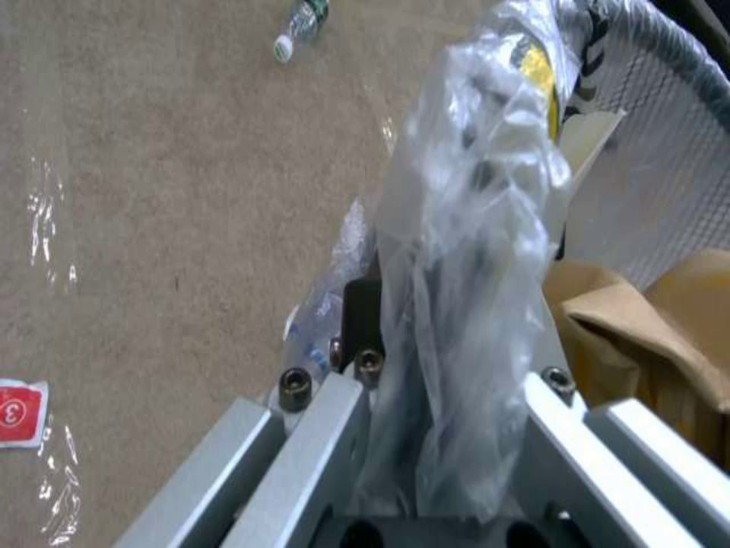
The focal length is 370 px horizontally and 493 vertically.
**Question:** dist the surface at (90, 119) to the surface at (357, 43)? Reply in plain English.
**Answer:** The vector from the surface at (90, 119) to the surface at (357, 43) has a length of 0.526 meters.

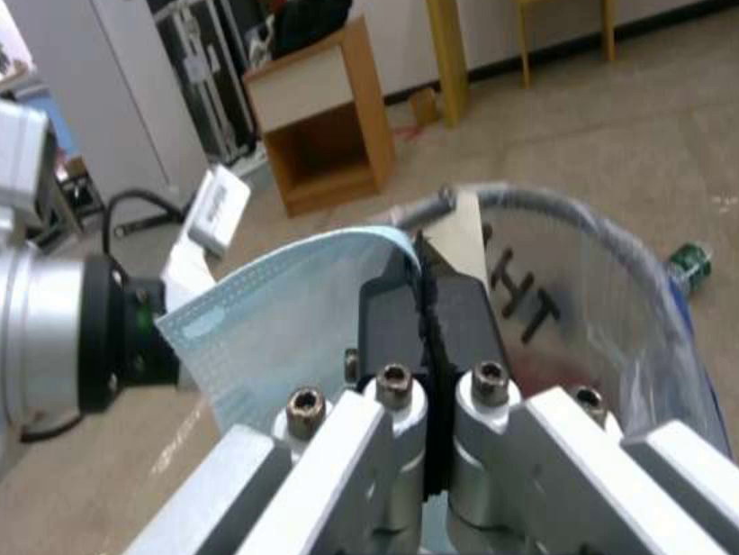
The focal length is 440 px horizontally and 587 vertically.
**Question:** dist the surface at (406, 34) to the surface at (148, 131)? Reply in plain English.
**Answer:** The vector from the surface at (406, 34) to the surface at (148, 131) has a length of 1.299 meters.

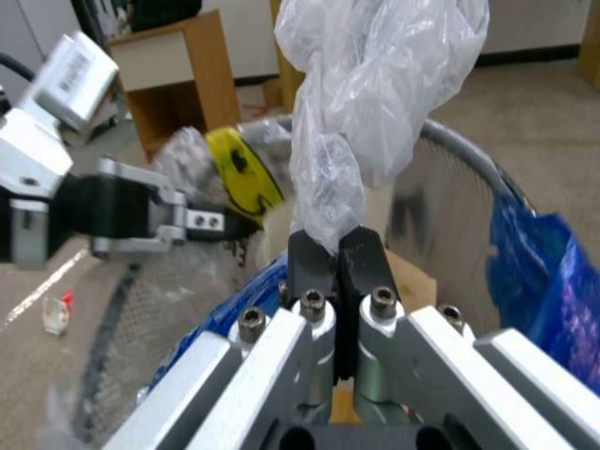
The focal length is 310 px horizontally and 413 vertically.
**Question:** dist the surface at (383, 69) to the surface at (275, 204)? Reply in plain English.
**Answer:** The vector from the surface at (383, 69) to the surface at (275, 204) has a length of 0.145 meters.

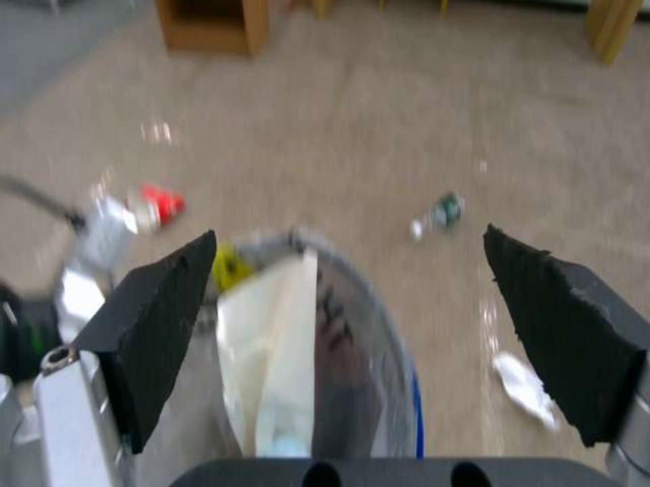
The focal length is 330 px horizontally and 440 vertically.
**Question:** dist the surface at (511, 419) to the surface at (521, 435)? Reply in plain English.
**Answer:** The vector from the surface at (511, 419) to the surface at (521, 435) has a length of 0.026 meters.

